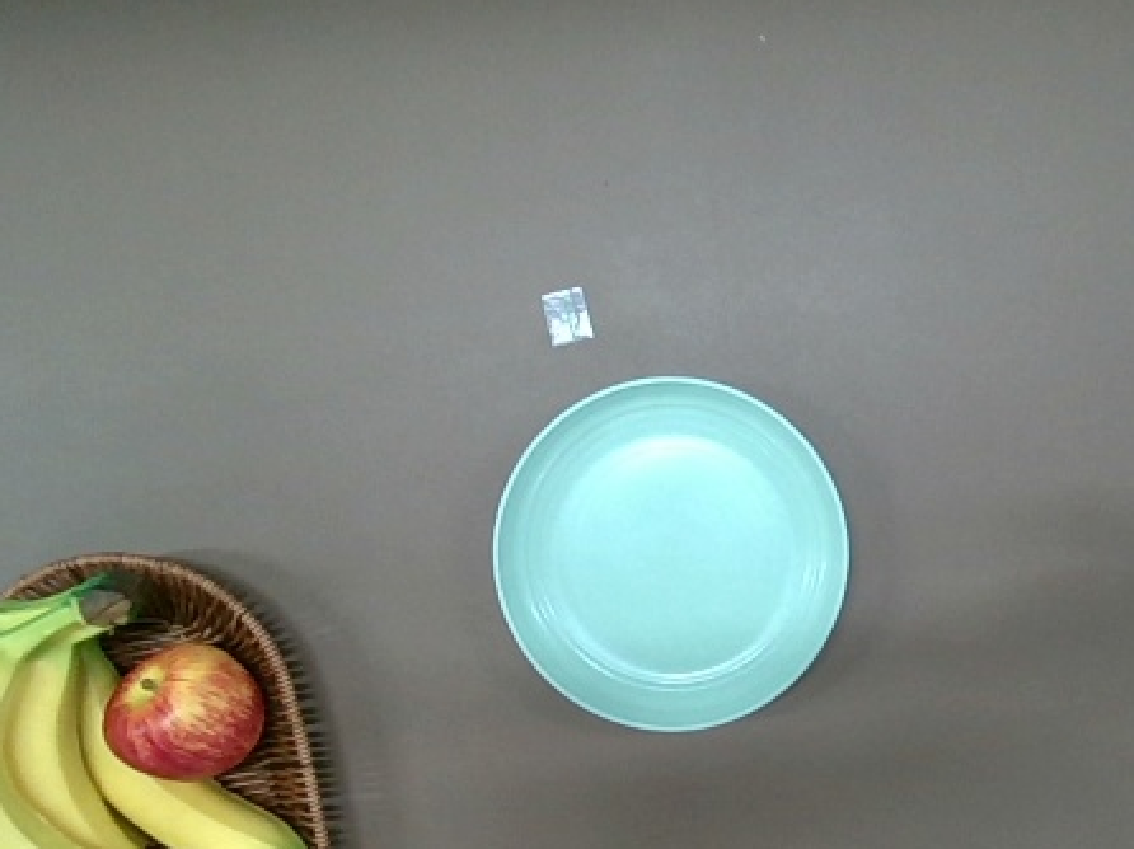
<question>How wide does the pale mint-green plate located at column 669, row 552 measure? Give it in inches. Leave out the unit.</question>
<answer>7.8</answer>
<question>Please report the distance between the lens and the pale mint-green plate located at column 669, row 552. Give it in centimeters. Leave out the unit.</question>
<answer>56.7</answer>
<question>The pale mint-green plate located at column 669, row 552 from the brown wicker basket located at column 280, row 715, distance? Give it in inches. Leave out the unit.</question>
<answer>9.6</answer>
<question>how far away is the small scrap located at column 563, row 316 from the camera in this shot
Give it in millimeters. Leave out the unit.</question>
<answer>560</answer>
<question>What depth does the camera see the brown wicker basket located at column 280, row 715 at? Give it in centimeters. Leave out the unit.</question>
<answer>57.0</answer>
